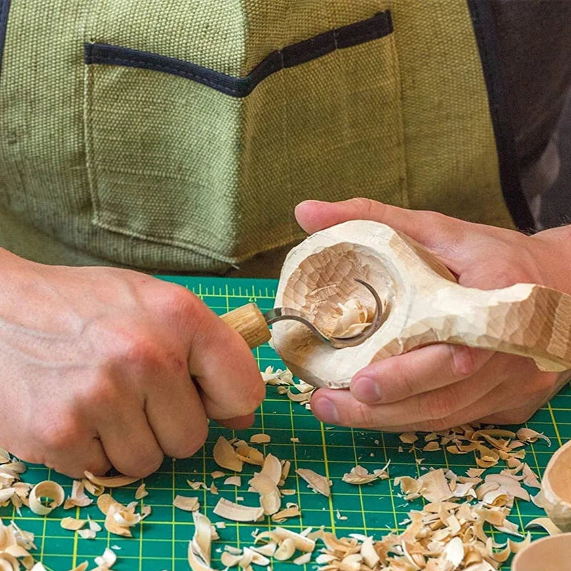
1. Give me a length estimate for the curved metal blade located at [319, 334]. Give it in centimetres.
About 6.7cm
2. I'm trying to figure out if the apron pocket located at [241, 140] or the curled wood shaving located at [287, 534] is closer to the camera. Which?
The curled wood shaving
3. Give an estimate of the overall length of the curled wood shaving located at [287, 534]. Give it in centimetres.
About 3.3cm
4. Edge to edge, how wide is the hollowed interior of wooden cup located at [339, 284] in centimetres?
About 6.7cm
5. How about the curved metal blade located at [319, 334], does it exceed 1.9cm across?
Yes
6. How far apart are the curved metal blade located at [319, 334] and the hollowed interior of wooden cup located at [339, 284] in real space, point to point in centimetres?
About 3.7cm
